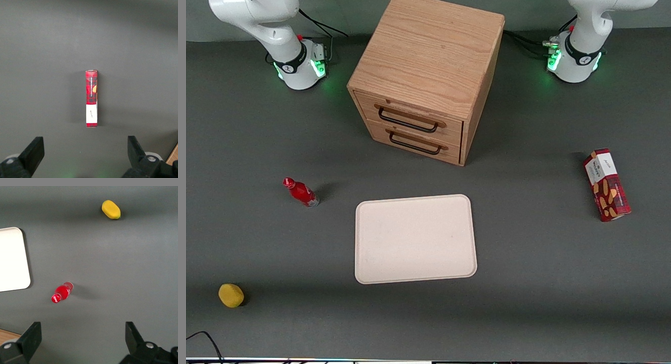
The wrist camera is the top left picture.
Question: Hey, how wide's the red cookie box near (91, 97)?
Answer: 4.0cm

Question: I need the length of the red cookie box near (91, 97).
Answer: 21.4cm

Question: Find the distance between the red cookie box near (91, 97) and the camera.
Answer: 52.5cm

